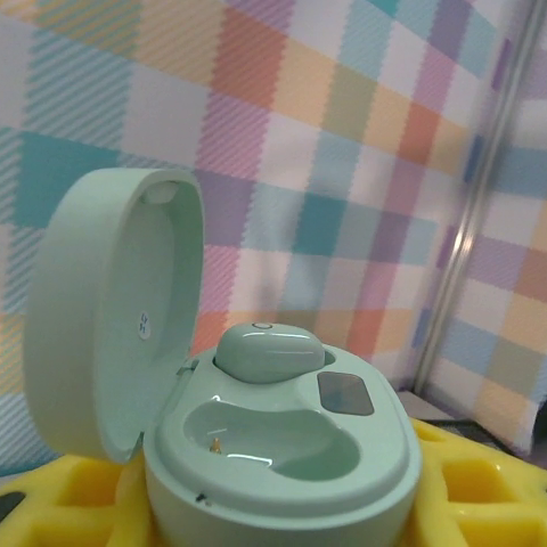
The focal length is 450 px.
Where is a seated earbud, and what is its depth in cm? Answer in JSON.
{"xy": [256, 352], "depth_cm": 8.1}
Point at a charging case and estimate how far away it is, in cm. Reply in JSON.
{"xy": [304, 460], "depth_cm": 6.4}
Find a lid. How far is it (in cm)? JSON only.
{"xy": [74, 341], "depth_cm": 4.7}
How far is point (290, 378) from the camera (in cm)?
8.1
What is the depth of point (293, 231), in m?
0.635
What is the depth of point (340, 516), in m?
0.050
